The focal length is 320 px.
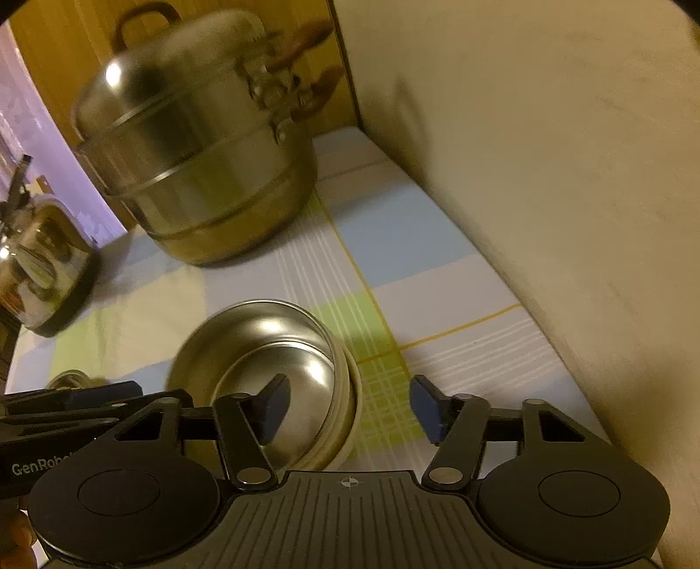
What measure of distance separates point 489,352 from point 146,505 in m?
0.254

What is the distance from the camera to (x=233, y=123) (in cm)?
25.8

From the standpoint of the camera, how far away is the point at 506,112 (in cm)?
18.7

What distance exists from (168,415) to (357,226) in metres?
0.319

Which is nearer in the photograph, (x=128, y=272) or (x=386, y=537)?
(x=386, y=537)

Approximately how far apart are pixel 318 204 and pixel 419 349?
0.789 ft

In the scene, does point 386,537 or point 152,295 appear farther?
point 152,295

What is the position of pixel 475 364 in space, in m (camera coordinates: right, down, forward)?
(0.103, 0.049, 0.242)

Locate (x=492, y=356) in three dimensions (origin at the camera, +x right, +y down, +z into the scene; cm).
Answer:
(11.8, 4.3, 24.2)

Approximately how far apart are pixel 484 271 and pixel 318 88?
0.777 feet

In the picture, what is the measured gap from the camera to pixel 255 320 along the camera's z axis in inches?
6.99

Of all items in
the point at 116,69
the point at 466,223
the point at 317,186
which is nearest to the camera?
the point at 116,69

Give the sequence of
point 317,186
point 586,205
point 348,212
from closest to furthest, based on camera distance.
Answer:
point 586,205 → point 348,212 → point 317,186

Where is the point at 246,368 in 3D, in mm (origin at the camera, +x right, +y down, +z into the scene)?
(-59, 39, 186)

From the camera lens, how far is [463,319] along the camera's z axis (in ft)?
0.881

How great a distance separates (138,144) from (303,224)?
21.9 centimetres

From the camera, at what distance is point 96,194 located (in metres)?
0.458

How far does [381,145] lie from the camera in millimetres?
483

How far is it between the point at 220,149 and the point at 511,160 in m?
0.254

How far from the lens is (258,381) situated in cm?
18.5

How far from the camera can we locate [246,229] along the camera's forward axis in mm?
341

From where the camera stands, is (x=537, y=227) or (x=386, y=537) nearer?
(x=386, y=537)

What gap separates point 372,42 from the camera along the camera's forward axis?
0.325 m
